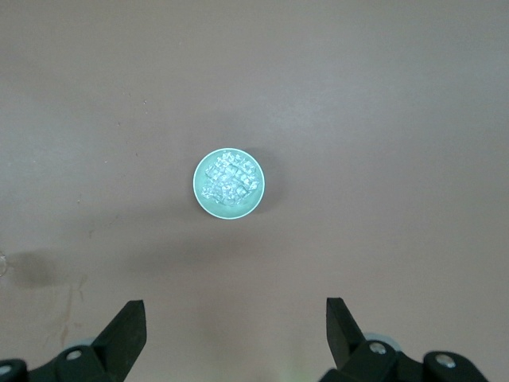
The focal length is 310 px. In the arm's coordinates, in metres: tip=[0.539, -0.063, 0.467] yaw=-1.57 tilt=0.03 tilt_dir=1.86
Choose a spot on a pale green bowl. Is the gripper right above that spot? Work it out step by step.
Pale green bowl: at (218, 210)
Going straight down, the gripper lands at: (255, 195)
Error right in the image ≈ -0.072 m
Error up in the image ≈ -0.029 m
Image right, in the arm's axes = (cos(yaw), sin(yaw)) = (cos(-1.57), sin(-1.57)) = (0.001, -1.000)
Image up, in the arm's axes = (-sin(yaw), cos(yaw)) = (1.000, 0.001)
Move = error right * image right + error up * image up = -0.072 * (0.001, -1.000) + (-0.029) * (1.000, 0.001) = (-0.029, 0.072) m
Target = tip + move = (0.539, -0.063) + (-0.029, 0.072) = (0.510, 0.009) m
Length of the move = sqrt((-0.029)^2 + 0.072^2) = 0.078 m
Lined up (within 0.02 m)? 0.078 >= 0.02, so no
